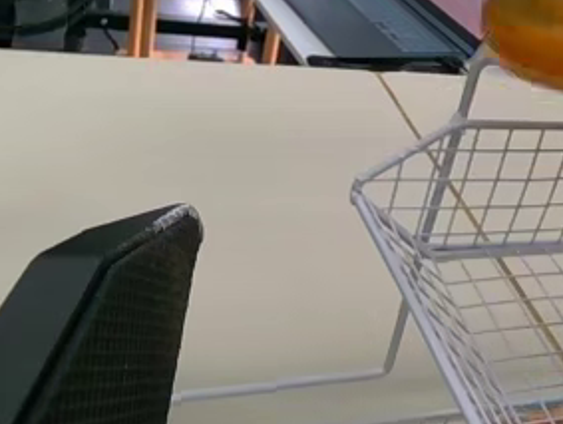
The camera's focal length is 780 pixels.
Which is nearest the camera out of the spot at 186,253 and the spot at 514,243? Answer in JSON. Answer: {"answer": "spot at 186,253"}
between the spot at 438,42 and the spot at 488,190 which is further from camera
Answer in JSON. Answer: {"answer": "spot at 438,42"}
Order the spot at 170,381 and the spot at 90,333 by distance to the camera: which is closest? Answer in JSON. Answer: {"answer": "spot at 90,333"}
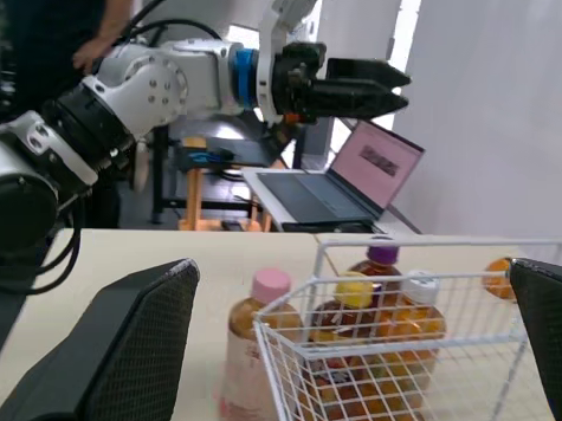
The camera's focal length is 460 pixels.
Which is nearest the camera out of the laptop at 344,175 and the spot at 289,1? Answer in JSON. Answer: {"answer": "spot at 289,1"}
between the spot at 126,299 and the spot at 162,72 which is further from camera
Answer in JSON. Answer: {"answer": "spot at 162,72"}
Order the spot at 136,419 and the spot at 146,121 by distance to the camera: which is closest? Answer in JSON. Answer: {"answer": "spot at 136,419"}
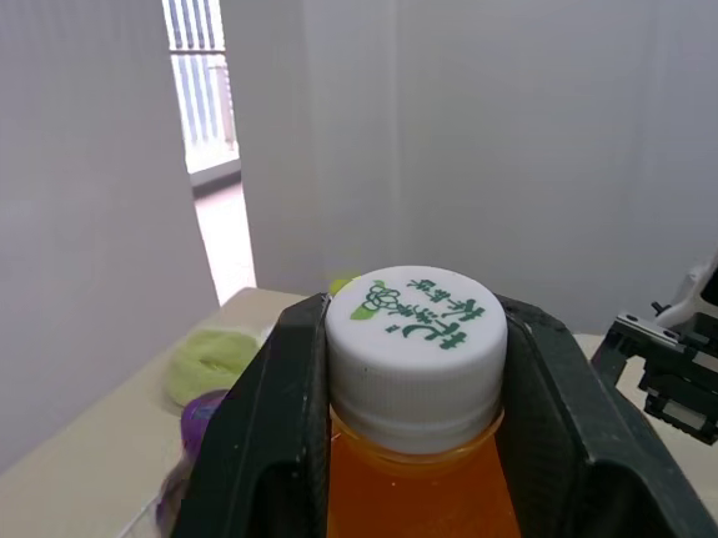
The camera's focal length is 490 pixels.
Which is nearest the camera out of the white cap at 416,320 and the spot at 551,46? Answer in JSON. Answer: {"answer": "white cap at 416,320"}
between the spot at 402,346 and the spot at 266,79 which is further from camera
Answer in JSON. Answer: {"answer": "spot at 266,79"}
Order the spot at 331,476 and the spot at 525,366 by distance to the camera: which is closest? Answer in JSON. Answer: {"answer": "spot at 525,366"}
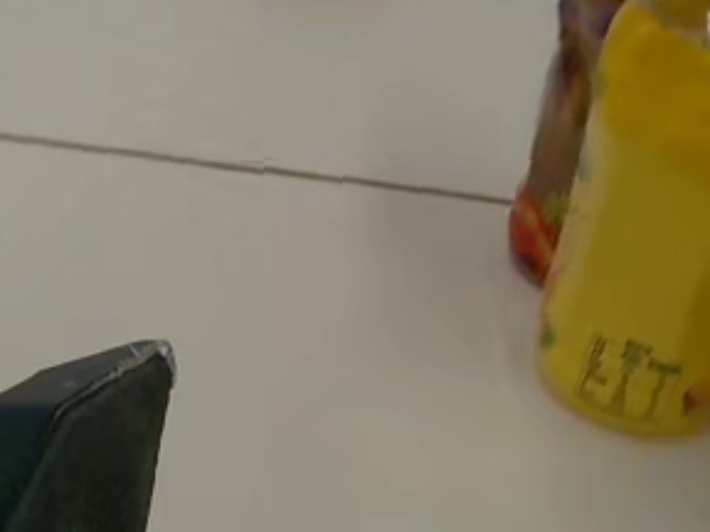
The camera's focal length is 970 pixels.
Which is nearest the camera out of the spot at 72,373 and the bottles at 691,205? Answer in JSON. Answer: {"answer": "spot at 72,373"}
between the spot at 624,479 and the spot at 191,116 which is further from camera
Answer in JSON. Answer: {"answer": "spot at 191,116"}
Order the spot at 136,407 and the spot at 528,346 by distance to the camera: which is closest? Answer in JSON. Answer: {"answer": "spot at 136,407"}
